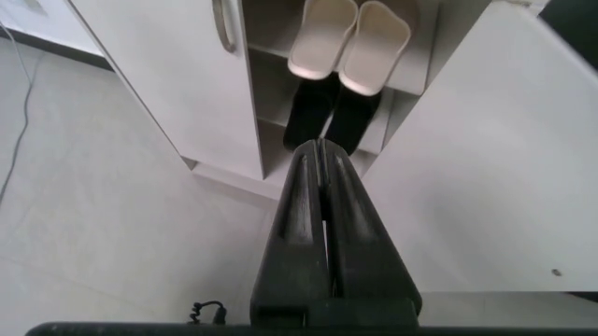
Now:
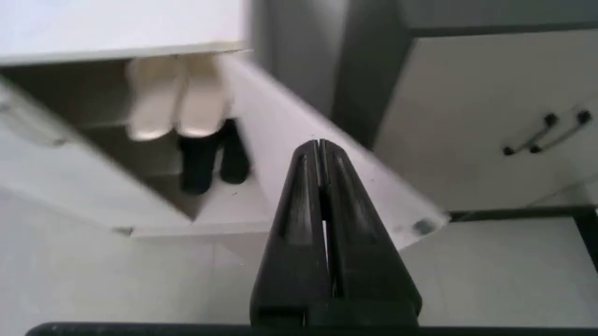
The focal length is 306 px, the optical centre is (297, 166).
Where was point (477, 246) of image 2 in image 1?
[546, 297]
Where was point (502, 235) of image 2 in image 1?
[577, 296]
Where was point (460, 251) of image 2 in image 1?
[524, 294]
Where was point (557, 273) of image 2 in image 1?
out of view
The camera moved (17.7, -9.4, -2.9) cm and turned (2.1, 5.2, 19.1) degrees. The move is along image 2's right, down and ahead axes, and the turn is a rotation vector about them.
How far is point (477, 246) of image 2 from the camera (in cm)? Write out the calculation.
Same point in image 1: (546, 297)
Lens distortion: small
Corrected for the turn = (546, 297) rotated by (-2.1, -5.2, -19.1) degrees = (534, 221)
Parallax in x = 534 − 477 = 57 px
Pixels from centre = 534 − 297 = 237 px
Depth = (focal length × move right − pixels from centre × move ahead) ÷ parallax = (306 × 17.7 − 237 × (-2.9)) ÷ 57 = (5416.2 − (-687.3)) ÷ 57 = 6103.5 ÷ 57 = 107.1 cm
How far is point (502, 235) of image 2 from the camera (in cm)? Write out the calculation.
Same point in image 1: (577, 296)
Lens distortion: small
Corrected for the turn = (577, 296) rotated by (-2.1, -5.2, -19.1) degrees = (559, 210)
Parallax in x = 559 − 502 = 57 px
Pixels from centre = 559 − 297 = 262 px
Depth = (focal length × move right − pixels from centre × move ahead) ÷ parallax = (306 × 17.7 − 262 × (-2.9)) ÷ 57 = (5416.2 − (-759.8)) ÷ 57 = 6176 ÷ 57 = 108.4 cm
